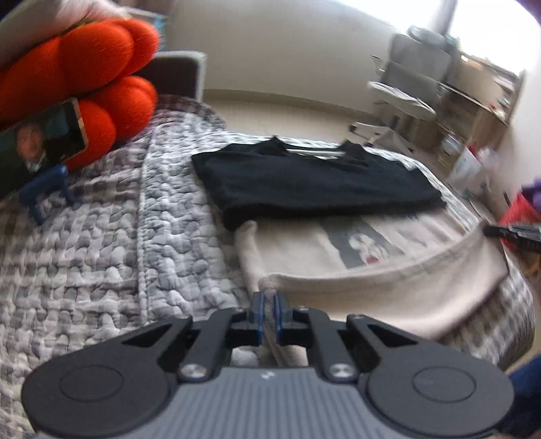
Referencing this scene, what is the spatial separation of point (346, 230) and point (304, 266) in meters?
0.080

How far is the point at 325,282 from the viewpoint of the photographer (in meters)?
0.173

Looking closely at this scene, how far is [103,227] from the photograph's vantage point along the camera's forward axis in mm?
240

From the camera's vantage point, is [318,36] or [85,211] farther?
[318,36]

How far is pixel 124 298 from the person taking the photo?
19.1 centimetres

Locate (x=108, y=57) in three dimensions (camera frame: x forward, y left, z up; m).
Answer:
(0.239, 0.228, 0.260)

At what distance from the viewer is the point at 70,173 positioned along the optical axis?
28.5 cm

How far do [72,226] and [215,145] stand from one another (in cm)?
23.5

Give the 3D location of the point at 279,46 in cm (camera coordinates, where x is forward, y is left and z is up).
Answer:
(159.2, -10.0, 153.4)

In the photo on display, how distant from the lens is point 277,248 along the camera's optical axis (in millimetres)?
233

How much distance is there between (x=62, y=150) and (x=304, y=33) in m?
2.092

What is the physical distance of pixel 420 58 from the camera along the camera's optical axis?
129.7cm

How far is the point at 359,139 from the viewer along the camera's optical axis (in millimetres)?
1699

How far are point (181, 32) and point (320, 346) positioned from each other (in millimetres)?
2162

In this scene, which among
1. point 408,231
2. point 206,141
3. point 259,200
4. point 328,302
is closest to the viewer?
point 328,302

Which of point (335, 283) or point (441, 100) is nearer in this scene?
point (335, 283)

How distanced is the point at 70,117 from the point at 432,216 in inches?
21.01

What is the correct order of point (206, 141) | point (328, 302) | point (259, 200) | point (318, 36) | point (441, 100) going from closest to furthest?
point (328, 302), point (259, 200), point (206, 141), point (441, 100), point (318, 36)

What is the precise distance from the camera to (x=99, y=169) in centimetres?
30.5

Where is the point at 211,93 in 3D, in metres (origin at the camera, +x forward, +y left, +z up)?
(1.792, 0.453, 1.183)

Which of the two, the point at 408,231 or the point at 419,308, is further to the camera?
the point at 408,231

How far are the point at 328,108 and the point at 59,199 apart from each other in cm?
226.4

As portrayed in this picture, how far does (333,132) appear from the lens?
170.1 cm
